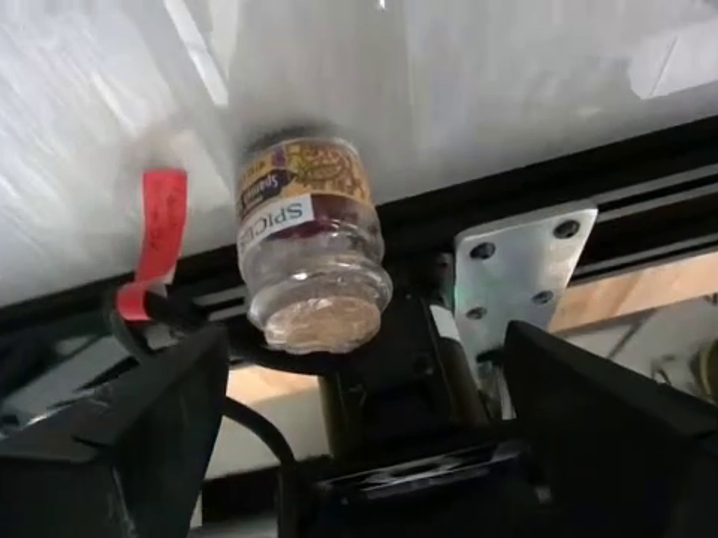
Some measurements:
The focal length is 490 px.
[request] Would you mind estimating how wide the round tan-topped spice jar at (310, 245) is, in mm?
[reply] The breadth of the round tan-topped spice jar at (310, 245) is about 39 mm.
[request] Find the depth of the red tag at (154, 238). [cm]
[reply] Measured from the camera, the red tag at (154, 238) is 15.0 cm away.
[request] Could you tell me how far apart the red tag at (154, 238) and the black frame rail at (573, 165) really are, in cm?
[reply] The segment joining the red tag at (154, 238) and the black frame rail at (573, 165) has a length of 14.6 cm.
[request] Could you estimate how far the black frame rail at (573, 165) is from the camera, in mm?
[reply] The distance between the lens and the black frame rail at (573, 165) is 173 mm.
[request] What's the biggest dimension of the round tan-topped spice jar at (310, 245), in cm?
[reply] In the real world, the longest dimension of the round tan-topped spice jar at (310, 245) is about 6.0 cm.
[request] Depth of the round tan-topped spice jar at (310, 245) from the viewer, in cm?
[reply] In this image, the depth of the round tan-topped spice jar at (310, 245) is roughly 12.2 cm.
